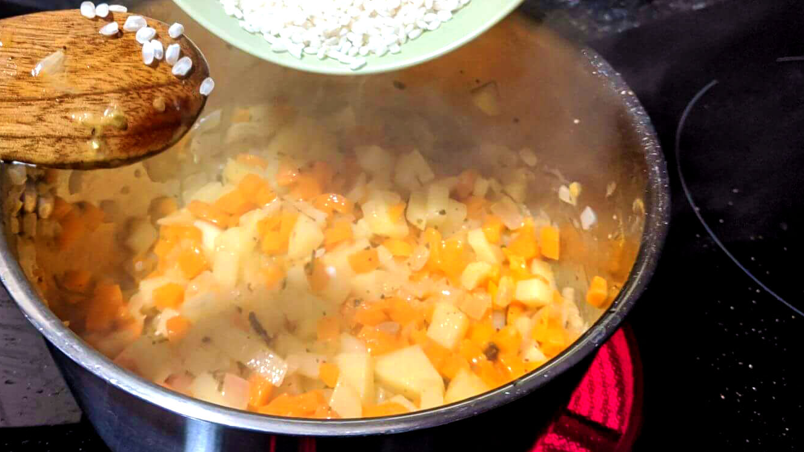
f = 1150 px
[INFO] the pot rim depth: 32.0 centimeters
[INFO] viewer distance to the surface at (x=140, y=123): 35.5 centimeters
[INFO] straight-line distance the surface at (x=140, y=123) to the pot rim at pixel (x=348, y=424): 11.1 centimeters
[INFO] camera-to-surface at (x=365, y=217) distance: 48.1 centimeters
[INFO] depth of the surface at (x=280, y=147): 50.1 centimeters
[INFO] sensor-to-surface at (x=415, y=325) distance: 44.6 centimeters
